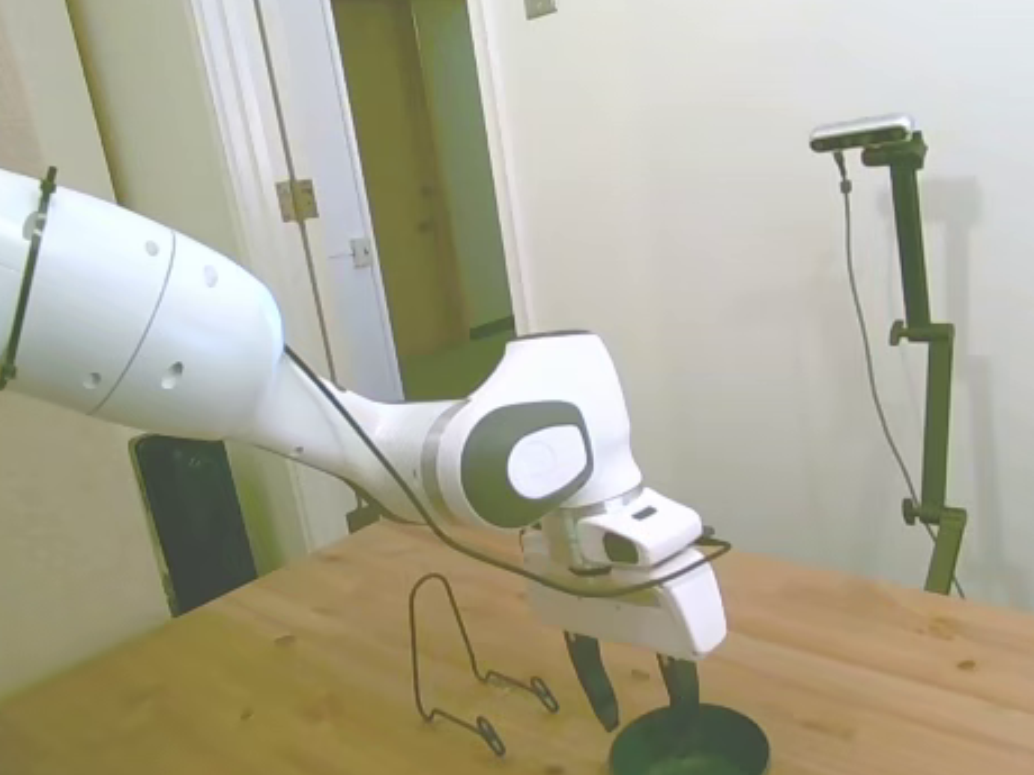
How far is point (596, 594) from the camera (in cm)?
70.8
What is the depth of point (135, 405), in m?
0.453
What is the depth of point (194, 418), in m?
0.472
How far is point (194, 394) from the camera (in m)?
0.459
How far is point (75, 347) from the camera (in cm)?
42.4
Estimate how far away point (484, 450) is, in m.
0.585
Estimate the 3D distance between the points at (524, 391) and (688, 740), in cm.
31.0
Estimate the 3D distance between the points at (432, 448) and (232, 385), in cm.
17.0
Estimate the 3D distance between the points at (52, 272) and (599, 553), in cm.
40.1
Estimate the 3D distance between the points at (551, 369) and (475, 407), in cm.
6.7
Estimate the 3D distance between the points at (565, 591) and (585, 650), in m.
0.057
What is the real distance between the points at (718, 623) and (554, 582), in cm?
15.9
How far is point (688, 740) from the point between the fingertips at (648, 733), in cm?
5.0
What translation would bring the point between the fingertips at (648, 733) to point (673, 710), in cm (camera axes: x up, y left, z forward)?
3.6, -1.5, -4.8
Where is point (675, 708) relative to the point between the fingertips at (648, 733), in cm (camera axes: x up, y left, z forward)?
3.9, -1.7, -5.1
